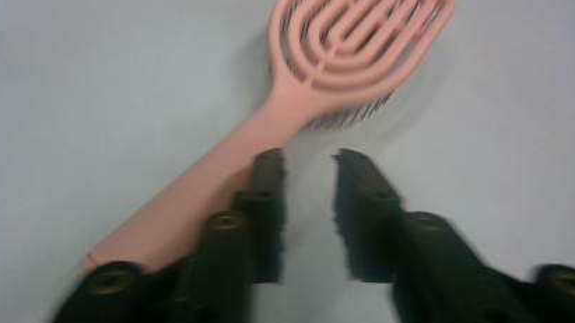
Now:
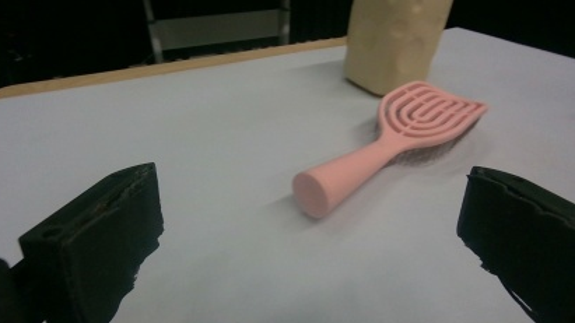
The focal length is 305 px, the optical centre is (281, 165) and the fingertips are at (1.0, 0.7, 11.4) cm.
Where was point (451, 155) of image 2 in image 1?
[387, 102]
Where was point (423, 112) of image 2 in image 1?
[347, 28]
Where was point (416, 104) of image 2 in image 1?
[337, 7]
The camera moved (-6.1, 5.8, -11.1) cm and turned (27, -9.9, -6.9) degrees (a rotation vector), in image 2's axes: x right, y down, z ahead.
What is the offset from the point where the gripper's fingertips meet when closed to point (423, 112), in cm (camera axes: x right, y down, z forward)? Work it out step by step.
Match in image 1: (347, 28)
Lens distortion: small
Without the rotation = (347, 28) rotated by (-27, 9.9, 6.9) degrees = (405, 189)
Parallax in y = 189 - 112 = 77 px
Pixels from centre = 189 - 165 = 24 px
Depth = (focal length * move down - pixels from centre * move ahead) / parallax = (305 * 5.8 - 24 * (-11.1)) / 77 = (1769 - (-266.4)) / 77 = 2035.4 / 77 = 26.4 cm
Right of the camera = (x - centre x) * depth / focal length = (423 - 281) * 26.4 / 305 = 12.3 cm
Down from the camera = (y - centre y) * depth / focal length = (112 - 165) * 26.4 / 305 = -4.6 cm
Offset = (right, down, depth) - fingertips = (12.3, -4.6, 26.4) - (1.0, 0.7, 11.4) = (11.3, -5.3, 15.0) cm
Would closing now pinch that exact spot? no
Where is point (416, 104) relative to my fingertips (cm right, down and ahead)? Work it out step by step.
Match in image 1: (337, 7)
Lens distortion: small
Without the rotation = (337, 7) rotated by (-27, 9.9, 6.9) degrees = (394, 170)
Parallax in y = 170 - 104 = 66 px
Pixels from centre = 170 - 165 = 5 px
Depth = (focal length * move down - pixels from centre * move ahead) / parallax = (305 * 5.8 - 5 * (-11.1)) / 66 = (1769 - (-55.5)) / 66 = 1824.5 / 66 = 27.6 cm
Right of the camera = (x - centre x) * depth / focal length = (416 - 281) * 27.6 / 305 = 12.2 cm
Down from the camera = (y - centre y) * depth / focal length = (104 - 165) * 27.6 / 305 = -5.5 cm
Offset = (right, down, depth) - fingertips = (12.2, -5.5, 27.6) - (1.0, 0.7, 11.4) = (11.2, -6.2, 16.2) cm
Would closing now pinch that exact spot? no
